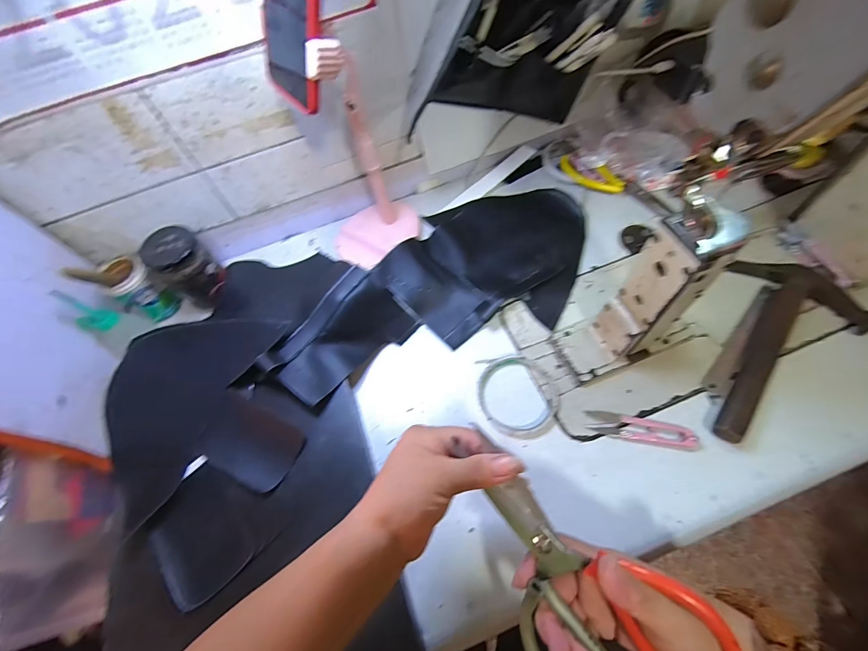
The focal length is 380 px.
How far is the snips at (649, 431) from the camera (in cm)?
37.9
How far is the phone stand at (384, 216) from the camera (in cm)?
42.4
